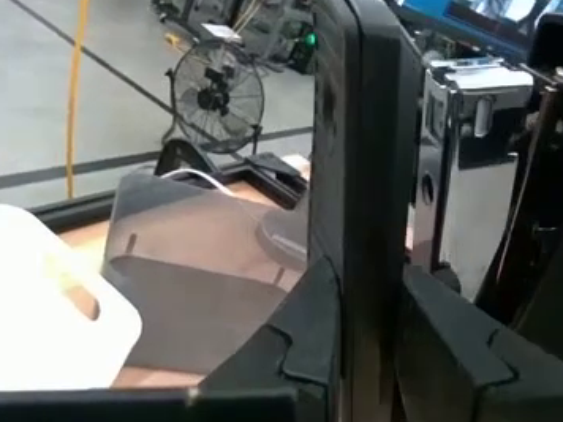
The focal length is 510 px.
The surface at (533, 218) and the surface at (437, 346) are 1.7 in apart.
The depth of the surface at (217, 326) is 17.0 in.
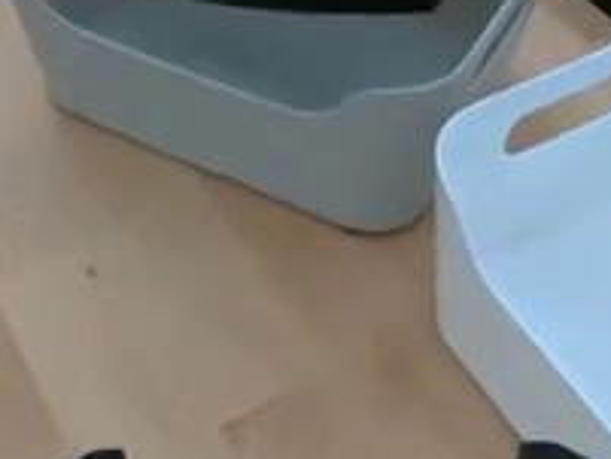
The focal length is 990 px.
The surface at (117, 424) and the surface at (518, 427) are 5.3 in apart.
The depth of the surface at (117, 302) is 14.2 in.
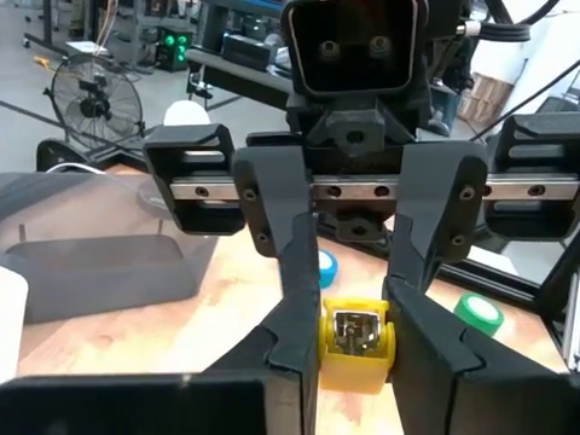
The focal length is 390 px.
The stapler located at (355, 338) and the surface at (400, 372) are 0.5 in apart.
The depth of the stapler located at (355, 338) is 3.4 in.
